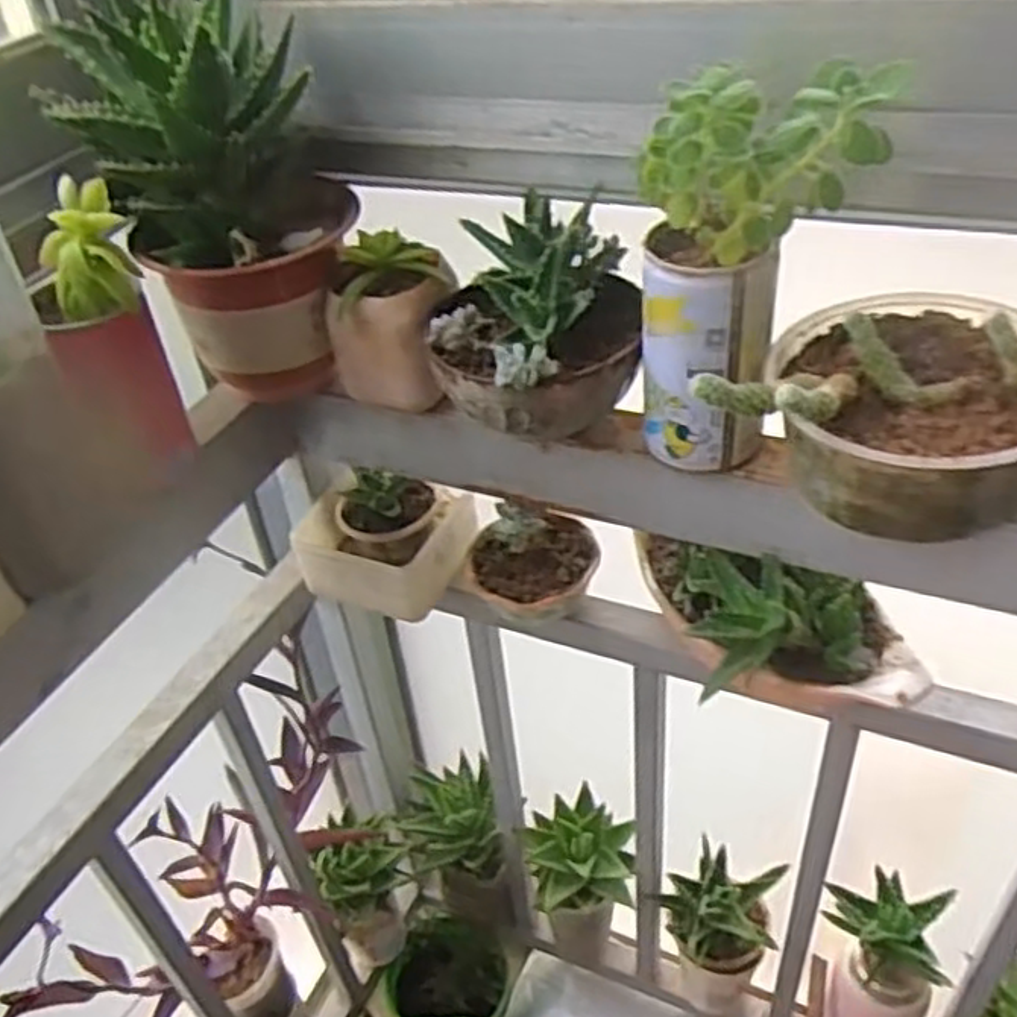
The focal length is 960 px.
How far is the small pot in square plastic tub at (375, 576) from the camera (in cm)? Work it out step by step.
Edge pixels: (291, 537), (474, 537)
Real size ≈ 13.5 cm
Size in the image = 474 − 291 = 183 px
Depth = focal length × real size / size in the image = 960 × 13.5 / 183 = 70.8 cm
